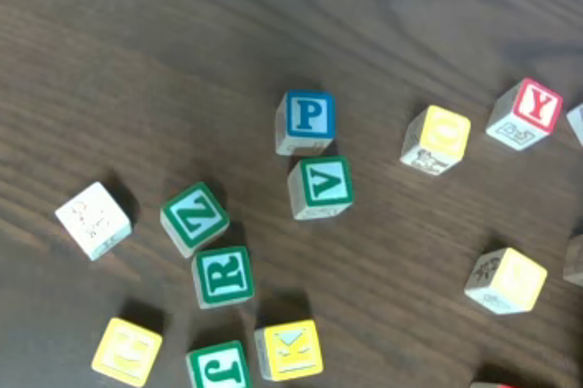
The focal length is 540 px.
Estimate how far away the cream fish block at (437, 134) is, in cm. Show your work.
Real size ≈ 3.8 cm
Edge pixels: (424, 170), (447, 111)
Size in pixels = √((447 − 424)² + (170 − 111)²) = 63 px
Distance = focal length × real size / size in pixels = 540 × 3.8 / 63 = 32.6 cm
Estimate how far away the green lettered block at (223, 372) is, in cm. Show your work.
Real size ≈ 3.1 cm
Edge pixels: (192, 380), (247, 367)
Size in pixels = √((247 − 192)² + (380 − 367)²) = 57 px
Distance = focal length × real size / size in pixels = 540 × 3.1 / 57 = 29.4 cm
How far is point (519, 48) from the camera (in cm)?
38.9
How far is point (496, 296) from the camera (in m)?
0.33
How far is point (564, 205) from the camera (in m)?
0.37
